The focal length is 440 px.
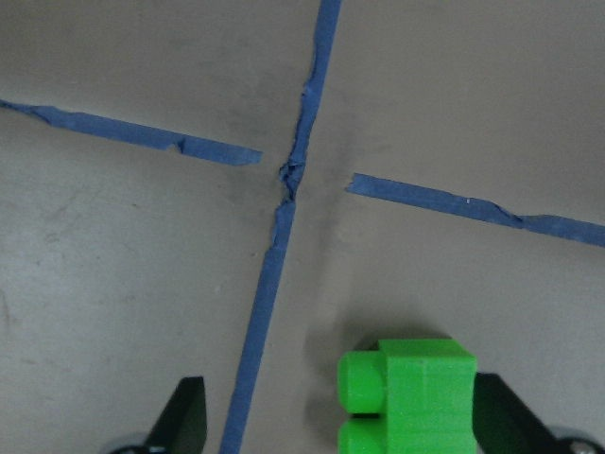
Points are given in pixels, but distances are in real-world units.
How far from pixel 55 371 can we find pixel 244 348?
0.320 feet

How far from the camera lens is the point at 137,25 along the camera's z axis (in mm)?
220

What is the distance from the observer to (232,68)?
21.9cm

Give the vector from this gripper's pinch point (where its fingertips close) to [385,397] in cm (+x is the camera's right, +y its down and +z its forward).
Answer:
(2.2, 1.5, 2.6)

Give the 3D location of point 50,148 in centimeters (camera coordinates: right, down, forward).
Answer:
(-12.8, -4.0, 22.2)

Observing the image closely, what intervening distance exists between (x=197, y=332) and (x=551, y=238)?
0.596 ft

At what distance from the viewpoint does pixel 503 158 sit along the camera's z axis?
216 millimetres

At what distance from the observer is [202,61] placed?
21.9 centimetres

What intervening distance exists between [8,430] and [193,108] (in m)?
0.19

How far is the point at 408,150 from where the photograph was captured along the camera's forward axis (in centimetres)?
21.7

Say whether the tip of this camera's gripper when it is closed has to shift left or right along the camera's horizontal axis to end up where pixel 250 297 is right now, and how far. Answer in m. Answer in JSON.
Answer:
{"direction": "left", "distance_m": 0.039}

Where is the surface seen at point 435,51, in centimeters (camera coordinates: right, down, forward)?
(6.4, -8.6, 21.6)

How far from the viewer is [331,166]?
0.716ft

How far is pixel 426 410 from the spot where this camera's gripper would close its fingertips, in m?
0.05

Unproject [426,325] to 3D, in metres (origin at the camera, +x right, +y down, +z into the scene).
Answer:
(0.061, 0.049, 0.218)

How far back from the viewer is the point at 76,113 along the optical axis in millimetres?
221

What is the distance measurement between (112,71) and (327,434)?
8.34 inches

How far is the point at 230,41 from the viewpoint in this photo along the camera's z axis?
21.9 cm

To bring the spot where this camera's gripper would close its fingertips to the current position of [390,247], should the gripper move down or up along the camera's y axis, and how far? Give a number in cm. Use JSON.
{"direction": "up", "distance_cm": 4.8}

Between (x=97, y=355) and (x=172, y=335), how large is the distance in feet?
0.13

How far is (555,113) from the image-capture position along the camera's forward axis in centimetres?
21.5

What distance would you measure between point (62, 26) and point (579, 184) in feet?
0.88
